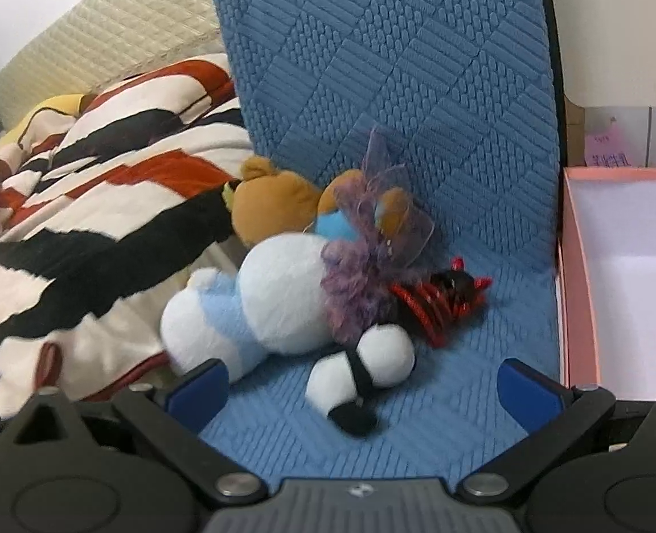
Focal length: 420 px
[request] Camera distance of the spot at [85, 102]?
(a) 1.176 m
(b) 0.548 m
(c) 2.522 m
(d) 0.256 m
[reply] (a) 1.176 m
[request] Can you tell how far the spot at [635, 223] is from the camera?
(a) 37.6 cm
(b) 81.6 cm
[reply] (a) 37.6 cm
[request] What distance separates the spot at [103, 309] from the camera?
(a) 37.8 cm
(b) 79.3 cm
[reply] (a) 37.8 cm
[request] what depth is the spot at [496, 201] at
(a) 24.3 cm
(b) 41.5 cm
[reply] (b) 41.5 cm
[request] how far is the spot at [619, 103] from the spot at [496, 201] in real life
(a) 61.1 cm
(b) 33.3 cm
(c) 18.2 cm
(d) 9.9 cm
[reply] (c) 18.2 cm
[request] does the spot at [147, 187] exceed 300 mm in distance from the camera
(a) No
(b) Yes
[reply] (b) Yes
